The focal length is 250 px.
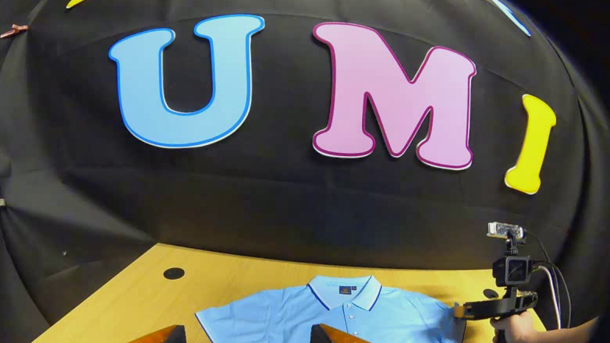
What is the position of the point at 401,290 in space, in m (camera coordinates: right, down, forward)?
(0.245, 0.301, 0.509)

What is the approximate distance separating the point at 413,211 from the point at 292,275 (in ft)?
1.080

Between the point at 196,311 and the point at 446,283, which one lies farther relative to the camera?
the point at 446,283

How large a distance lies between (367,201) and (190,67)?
447 millimetres

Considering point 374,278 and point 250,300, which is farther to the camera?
point 374,278

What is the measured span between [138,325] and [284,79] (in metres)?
0.588

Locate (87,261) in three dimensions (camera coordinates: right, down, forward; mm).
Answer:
(-599, 258, 465)

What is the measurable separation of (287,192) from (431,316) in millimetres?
447

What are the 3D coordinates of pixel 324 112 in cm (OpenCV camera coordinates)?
(3.8, -11.9, 43.9)

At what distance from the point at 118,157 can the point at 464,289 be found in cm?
92.6

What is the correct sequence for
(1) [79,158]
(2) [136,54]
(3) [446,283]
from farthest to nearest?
(3) [446,283]
(1) [79,158]
(2) [136,54]

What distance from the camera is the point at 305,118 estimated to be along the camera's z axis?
44.1 cm

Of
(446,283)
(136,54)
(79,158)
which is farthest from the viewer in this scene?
(446,283)

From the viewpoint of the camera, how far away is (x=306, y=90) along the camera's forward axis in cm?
42.6

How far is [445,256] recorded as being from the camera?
565 mm

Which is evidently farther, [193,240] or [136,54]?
[193,240]

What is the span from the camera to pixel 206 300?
0.429 metres

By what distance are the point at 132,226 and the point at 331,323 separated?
562 mm

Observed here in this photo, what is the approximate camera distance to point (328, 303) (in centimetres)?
47.0

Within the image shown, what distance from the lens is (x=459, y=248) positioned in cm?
55.2

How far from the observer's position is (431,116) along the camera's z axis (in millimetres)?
440

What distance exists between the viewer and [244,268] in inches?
22.07

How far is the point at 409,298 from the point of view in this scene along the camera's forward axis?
47.6 cm
